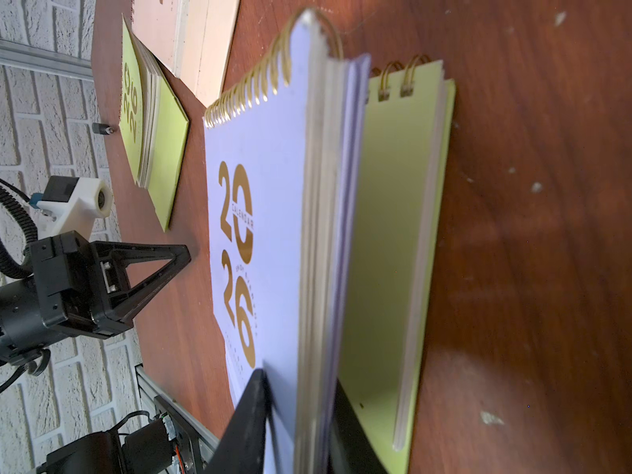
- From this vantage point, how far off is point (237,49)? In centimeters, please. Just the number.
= 17.1
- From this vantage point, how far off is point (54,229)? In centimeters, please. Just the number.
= 22.8
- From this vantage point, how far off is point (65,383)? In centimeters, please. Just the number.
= 54.8
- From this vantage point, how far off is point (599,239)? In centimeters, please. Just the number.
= 7.3
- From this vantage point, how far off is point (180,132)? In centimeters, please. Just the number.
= 24.1
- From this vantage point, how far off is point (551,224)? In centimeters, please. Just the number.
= 7.9
